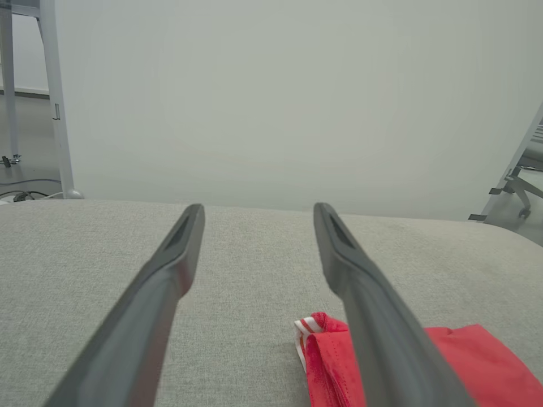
**Question:** Point (214, 292) is how far from the camera?
(A) 297 mm
(B) 141 mm
(C) 205 mm
(D) 98 mm
**Answer:** A

**Question:** Work out which of point (445, 200) and point (91, 306) is closer to the camera.
(A) point (91, 306)
(B) point (445, 200)
**Answer:** A

**Question:** What depth would a depth sensor at the camera report for point (287, 126)?
(A) 664 mm
(B) 1222 mm
**Answer:** A

**Question:** I need to know: is point (24, 382) nearer the camera than point (141, 85) is?
(A) Yes
(B) No
**Answer:** A

**Question:** Taking depth into account, what's the distance between point (91, 306) and point (214, 292)?
(A) 121 mm
(B) 194 mm
**Answer:** A

**Question:** Guess how far point (147, 352) is from the lens.
(A) 59 mm
(B) 92 mm
(C) 227 mm
(D) 145 mm
**Answer:** A

